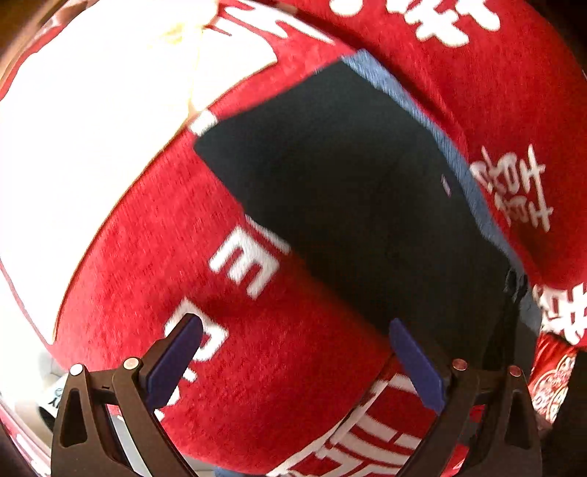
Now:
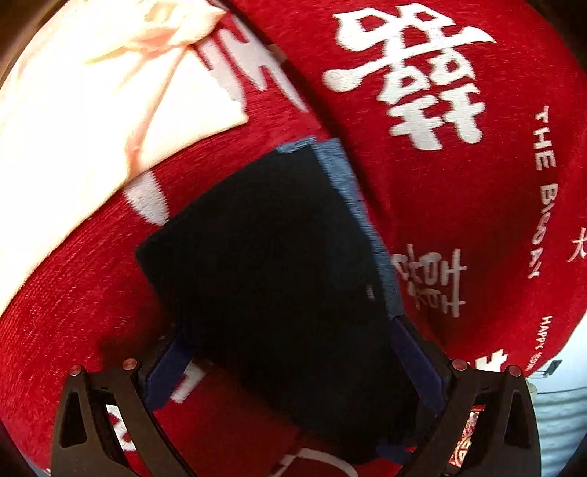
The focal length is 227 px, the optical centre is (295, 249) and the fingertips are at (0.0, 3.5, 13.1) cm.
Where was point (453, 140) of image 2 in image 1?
[476, 30]
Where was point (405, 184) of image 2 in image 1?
[452, 85]
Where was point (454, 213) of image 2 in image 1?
[511, 106]
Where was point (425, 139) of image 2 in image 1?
[450, 36]
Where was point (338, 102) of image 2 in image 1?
[354, 23]
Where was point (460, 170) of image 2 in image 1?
[496, 59]
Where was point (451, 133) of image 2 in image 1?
[471, 24]
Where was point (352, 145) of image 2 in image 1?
[388, 57]
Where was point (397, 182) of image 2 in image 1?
[444, 84]
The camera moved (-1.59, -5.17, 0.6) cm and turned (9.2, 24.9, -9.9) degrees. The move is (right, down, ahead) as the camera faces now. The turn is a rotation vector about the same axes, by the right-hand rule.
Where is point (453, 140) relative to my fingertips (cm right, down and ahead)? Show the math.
In image 1: (476, 30)
Lens distortion: too large to triangulate
Depth ≈ 19.2 cm
Right of the camera ≈ 18.2 cm
Down from the camera ≈ -12.7 cm
Offset = (right, down, depth) - fingertips = (18.2, -12.7, 19.2) - (0.0, 3.5, 13.1) = (18.2, -16.2, 6.1) cm
Between the fingers? no
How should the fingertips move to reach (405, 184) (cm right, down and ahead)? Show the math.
In image 1: (452, 85)
Lens distortion: too large to triangulate
Depth ≈ 24.9 cm
Right of the camera ≈ 13.6 cm
Down from the camera ≈ -8.1 cm
Offset = (right, down, depth) - fingertips = (13.6, -8.1, 24.9) - (0.0, 3.5, 13.1) = (13.6, -11.6, 11.8) cm
Between the fingers? no
